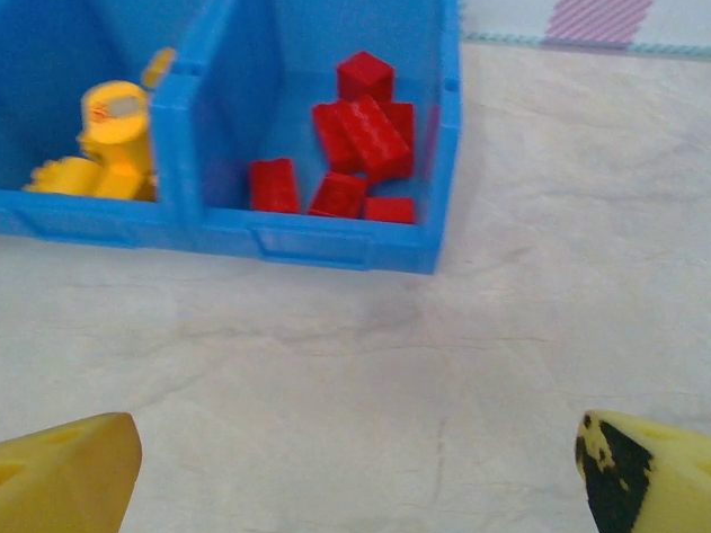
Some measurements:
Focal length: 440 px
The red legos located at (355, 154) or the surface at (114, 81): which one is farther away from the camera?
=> The surface at (114, 81).
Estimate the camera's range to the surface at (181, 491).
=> Around 23.4 cm.
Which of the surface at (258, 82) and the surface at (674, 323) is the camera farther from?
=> The surface at (258, 82).
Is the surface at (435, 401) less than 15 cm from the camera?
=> No.
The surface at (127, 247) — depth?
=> Around 28.4 cm.
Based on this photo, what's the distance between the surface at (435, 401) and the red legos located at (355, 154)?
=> Around 18.0 cm.
